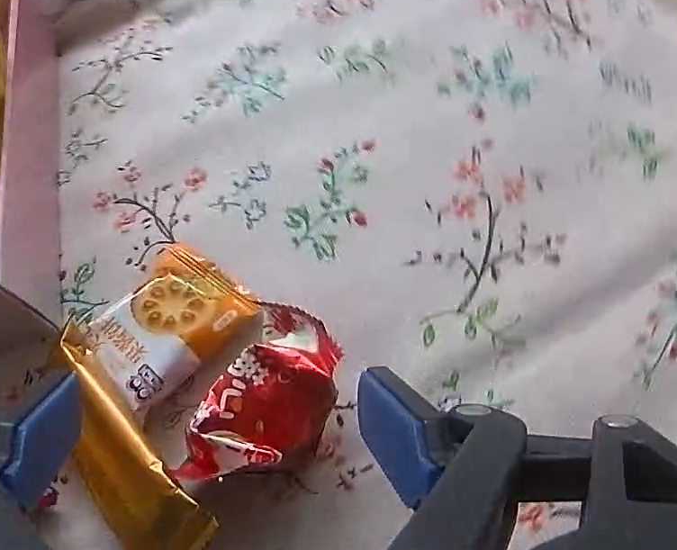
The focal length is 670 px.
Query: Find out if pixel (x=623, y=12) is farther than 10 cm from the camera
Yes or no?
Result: Yes
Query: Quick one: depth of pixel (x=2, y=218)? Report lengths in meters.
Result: 0.231 m
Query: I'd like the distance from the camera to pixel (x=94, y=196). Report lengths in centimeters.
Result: 28.8 cm
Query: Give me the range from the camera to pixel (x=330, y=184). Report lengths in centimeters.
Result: 26.4 cm
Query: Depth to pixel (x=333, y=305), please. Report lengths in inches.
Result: 9.4 in
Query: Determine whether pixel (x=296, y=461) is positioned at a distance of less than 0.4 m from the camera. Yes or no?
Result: Yes
